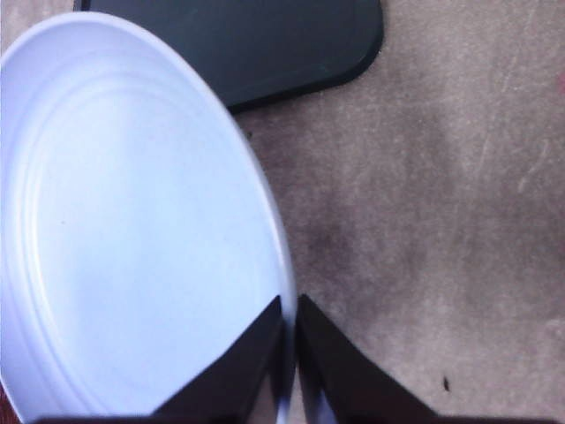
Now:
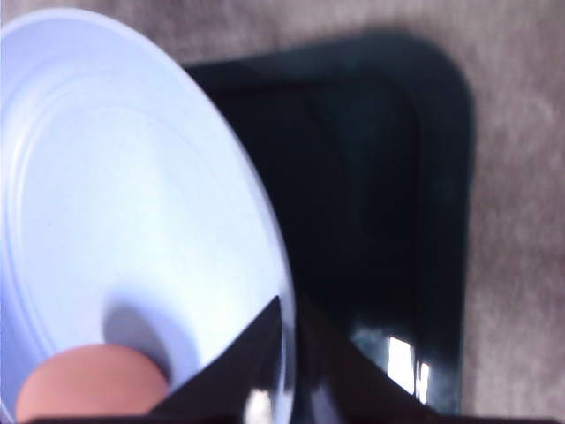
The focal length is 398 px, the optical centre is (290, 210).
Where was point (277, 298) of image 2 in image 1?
on the gripper
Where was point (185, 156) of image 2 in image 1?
out of view
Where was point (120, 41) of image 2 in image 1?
out of view
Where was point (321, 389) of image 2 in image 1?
on the gripper
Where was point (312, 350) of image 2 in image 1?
on the gripper
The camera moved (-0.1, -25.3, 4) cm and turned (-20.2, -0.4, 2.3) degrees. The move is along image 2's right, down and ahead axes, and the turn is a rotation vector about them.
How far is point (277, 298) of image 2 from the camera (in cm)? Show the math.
Match in image 1: it moves with the camera, so can't triangulate
Estimated depth ~ 12.0 cm
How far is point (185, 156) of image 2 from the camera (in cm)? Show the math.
Match in image 1: out of view, so can't triangulate
Estimated depth ~ 14.4 cm
